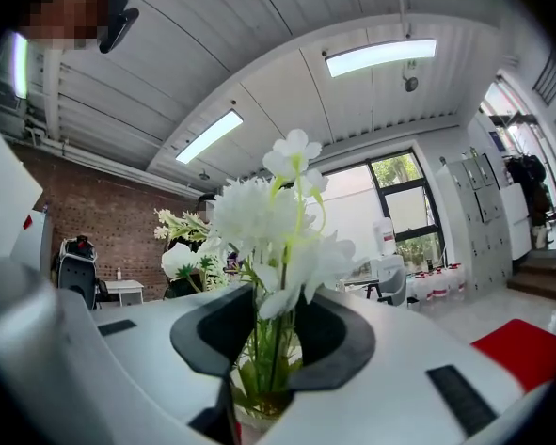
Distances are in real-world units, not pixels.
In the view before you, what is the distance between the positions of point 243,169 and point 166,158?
5.079 feet

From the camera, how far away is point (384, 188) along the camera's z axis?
2.173 metres

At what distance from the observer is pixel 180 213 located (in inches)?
109.85

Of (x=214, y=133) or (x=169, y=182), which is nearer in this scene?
(x=214, y=133)

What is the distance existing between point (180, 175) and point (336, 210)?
3372 millimetres

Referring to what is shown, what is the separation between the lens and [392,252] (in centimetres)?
157.7

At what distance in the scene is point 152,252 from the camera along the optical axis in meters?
2.143

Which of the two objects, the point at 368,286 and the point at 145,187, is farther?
the point at 145,187

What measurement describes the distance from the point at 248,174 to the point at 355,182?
2273 mm

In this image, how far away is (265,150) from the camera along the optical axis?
7.854 ft

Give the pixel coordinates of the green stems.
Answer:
[265, 355]

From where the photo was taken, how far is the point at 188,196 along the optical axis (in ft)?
9.511

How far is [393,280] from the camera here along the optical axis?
120.8cm

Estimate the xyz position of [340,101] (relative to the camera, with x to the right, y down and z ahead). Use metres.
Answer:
(0.841, -1.616, 1.452)

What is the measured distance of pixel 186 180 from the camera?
9.467ft

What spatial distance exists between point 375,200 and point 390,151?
3.303 ft

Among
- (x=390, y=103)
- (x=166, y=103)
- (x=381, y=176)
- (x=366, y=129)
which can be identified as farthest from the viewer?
(x=381, y=176)

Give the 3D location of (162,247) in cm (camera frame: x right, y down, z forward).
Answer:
(-225.3, 52.1, 231.8)
